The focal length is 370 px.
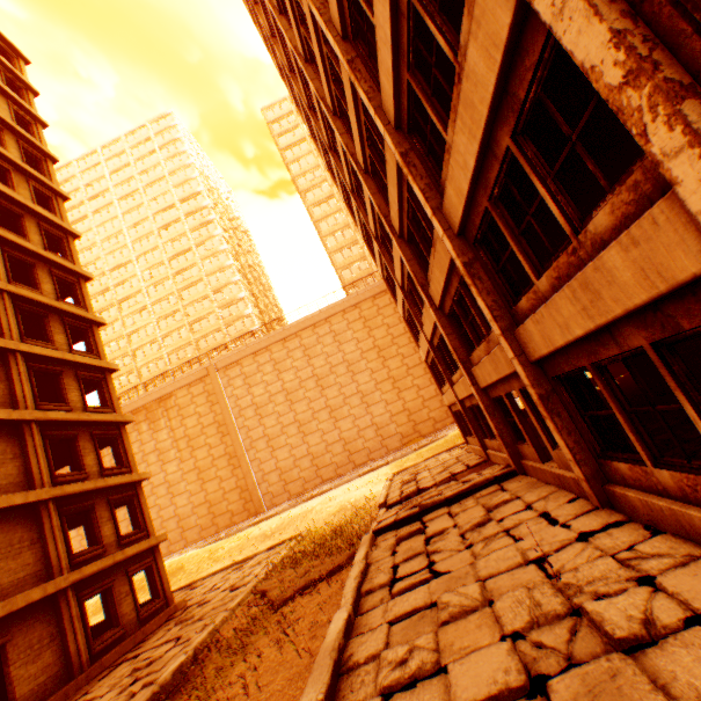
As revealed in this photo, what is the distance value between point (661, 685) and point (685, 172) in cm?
398

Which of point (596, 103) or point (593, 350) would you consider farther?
point (593, 350)

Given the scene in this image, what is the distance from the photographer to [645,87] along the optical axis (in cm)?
261

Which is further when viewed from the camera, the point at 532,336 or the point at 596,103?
the point at 532,336

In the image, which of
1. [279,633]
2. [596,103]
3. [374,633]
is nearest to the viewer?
[596,103]

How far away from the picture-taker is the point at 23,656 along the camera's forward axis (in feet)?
36.9

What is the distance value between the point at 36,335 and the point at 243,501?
2909 cm

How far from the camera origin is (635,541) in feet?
16.5

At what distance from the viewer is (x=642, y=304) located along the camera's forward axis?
3.66 m

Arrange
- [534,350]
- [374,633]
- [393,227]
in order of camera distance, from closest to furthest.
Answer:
[374,633]
[534,350]
[393,227]

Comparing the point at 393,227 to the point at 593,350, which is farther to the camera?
the point at 393,227

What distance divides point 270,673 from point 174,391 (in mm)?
43747

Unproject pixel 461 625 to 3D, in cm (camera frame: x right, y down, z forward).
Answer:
(148, 366, 491)

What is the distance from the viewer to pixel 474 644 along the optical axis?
14.5 ft

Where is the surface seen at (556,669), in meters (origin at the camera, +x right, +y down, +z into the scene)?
(2.00, 3.08, 3.56)

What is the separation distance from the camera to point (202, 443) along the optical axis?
44.3 m

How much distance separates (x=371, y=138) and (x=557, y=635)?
1255cm

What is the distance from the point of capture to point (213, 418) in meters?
44.6

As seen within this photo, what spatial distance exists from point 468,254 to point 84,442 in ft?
59.1

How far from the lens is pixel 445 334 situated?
12431mm

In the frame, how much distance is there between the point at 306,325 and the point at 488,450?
3222 centimetres

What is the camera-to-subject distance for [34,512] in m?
13.4

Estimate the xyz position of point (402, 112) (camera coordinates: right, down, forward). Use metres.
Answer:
(1.12, -5.07, 7.91)
